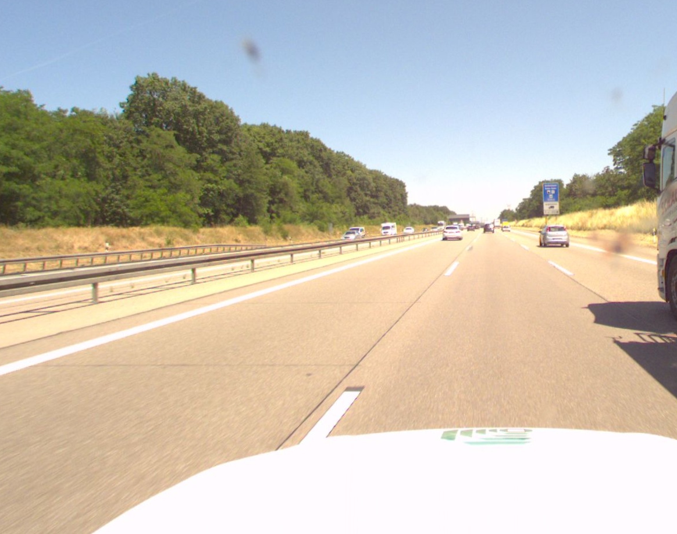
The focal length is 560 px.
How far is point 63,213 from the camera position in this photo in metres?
53.2

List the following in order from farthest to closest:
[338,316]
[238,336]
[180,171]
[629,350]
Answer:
1. [180,171]
2. [338,316]
3. [238,336]
4. [629,350]

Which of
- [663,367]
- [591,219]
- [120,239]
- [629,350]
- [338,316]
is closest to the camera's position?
[663,367]

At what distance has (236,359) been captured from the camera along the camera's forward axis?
7036 millimetres

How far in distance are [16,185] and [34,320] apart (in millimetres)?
44496

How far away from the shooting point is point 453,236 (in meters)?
52.4

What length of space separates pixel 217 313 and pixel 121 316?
161 cm

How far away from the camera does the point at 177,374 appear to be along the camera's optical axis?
263 inches

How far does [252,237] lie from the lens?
73562 mm

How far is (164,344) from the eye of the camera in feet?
27.7

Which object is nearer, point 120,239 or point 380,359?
point 380,359

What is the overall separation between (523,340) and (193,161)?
7226 centimetres

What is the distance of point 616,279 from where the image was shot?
45.5 ft

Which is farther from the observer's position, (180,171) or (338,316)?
(180,171)

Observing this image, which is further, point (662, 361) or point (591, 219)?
point (591, 219)

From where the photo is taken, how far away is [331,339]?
8.04 meters

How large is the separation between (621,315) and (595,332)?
4.92ft

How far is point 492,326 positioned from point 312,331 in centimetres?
265

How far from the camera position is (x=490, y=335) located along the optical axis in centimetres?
754

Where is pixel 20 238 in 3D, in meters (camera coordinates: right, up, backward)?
(-19.56, 2.08, -42.73)

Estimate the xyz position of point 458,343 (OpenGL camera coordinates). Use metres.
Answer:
(1.57, -0.97, -7.20)

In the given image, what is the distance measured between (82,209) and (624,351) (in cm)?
5961

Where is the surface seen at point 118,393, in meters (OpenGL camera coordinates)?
(-1.91, -1.13, -6.04)
